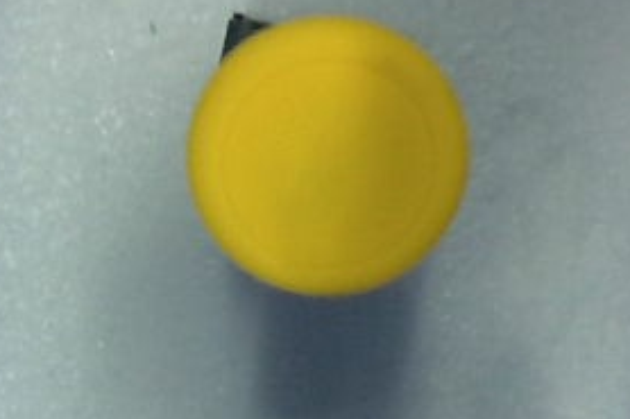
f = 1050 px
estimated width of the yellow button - 3.7 cm
